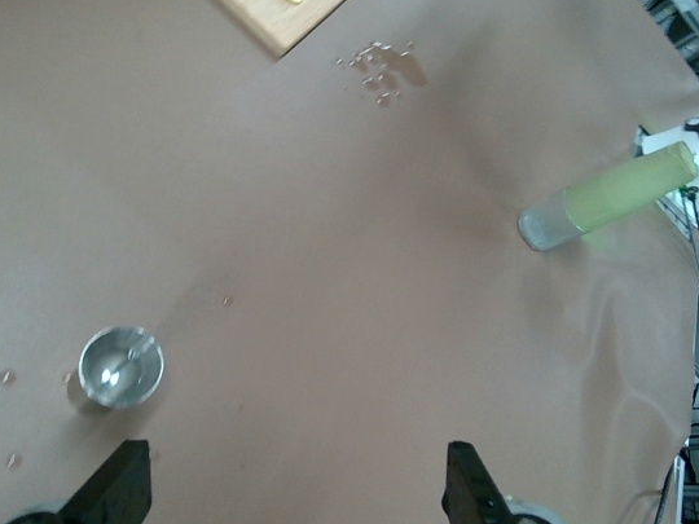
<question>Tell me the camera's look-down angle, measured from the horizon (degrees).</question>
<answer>about 51°</answer>
